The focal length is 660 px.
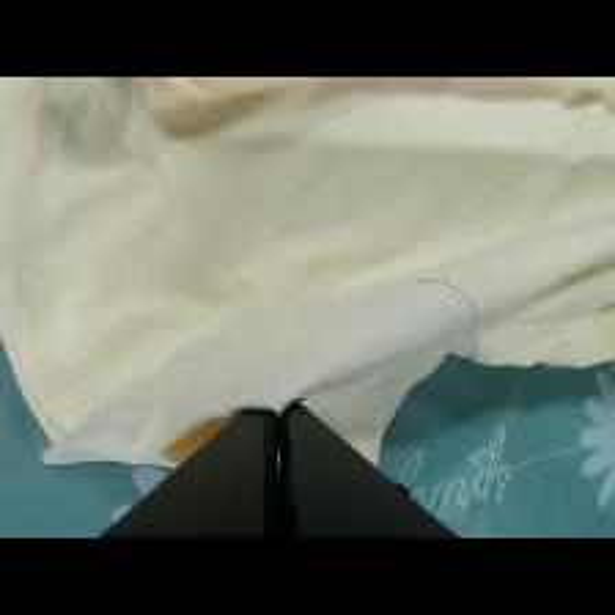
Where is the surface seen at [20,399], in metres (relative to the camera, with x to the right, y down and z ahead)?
(-0.111, 0.034, 0.276)

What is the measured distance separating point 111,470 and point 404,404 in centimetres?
16.4

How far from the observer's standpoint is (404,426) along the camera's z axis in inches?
14.57

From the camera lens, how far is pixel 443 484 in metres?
0.384

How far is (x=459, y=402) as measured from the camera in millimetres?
387

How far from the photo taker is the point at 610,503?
1.476 ft

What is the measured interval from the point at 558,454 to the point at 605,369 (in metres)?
0.068

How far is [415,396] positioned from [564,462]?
131 millimetres

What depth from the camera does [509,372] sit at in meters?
0.404

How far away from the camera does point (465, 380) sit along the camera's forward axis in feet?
1.272

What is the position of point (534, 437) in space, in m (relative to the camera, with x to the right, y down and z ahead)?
(0.156, 0.075, 0.415)

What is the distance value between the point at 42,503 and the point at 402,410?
7.56 inches

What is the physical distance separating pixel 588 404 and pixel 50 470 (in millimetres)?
339

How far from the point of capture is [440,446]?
381 mm

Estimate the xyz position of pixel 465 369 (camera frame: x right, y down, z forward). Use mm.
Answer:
(105, 30, 388)

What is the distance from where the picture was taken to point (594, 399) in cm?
43.9

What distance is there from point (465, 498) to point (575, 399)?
106 mm

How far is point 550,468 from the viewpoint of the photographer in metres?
0.424
